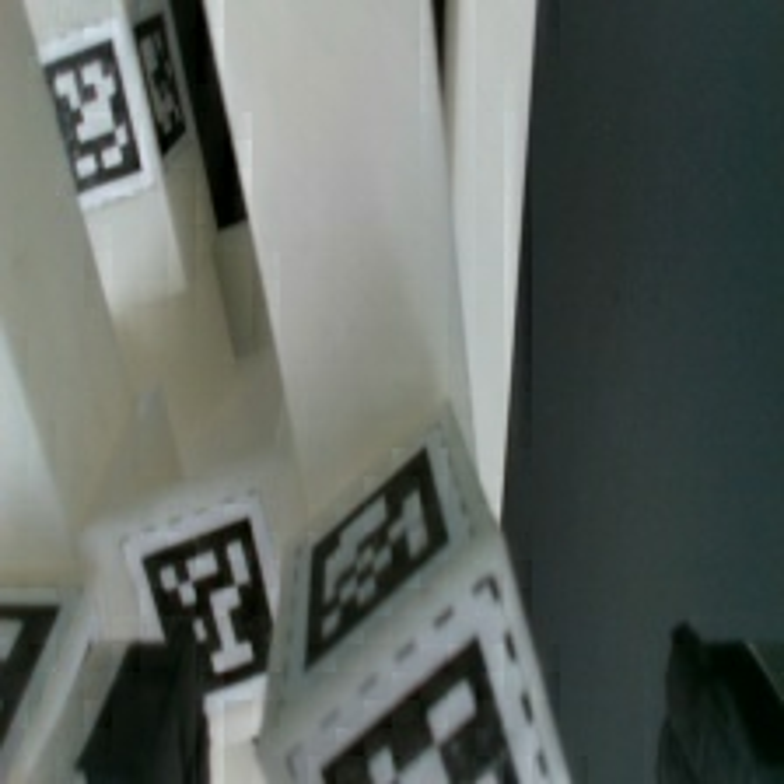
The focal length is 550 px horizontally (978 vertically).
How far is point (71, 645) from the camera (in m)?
0.084
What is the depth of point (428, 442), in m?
0.084
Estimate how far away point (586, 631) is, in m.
0.233
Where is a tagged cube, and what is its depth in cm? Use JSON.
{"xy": [404, 652], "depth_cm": 5.9}
